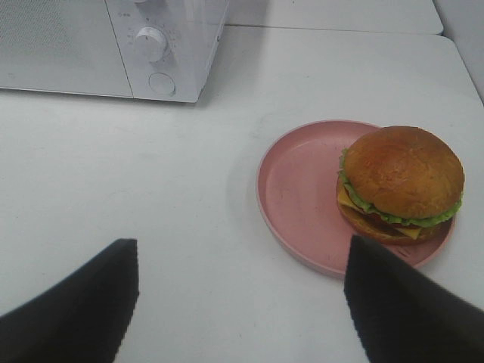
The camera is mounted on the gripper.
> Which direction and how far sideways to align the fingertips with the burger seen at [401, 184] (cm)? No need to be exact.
right 15
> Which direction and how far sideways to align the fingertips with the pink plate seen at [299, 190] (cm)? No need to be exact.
right 7
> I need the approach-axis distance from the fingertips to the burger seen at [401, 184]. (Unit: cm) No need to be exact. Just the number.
21
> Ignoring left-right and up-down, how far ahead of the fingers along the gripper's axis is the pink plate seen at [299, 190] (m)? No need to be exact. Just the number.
0.30
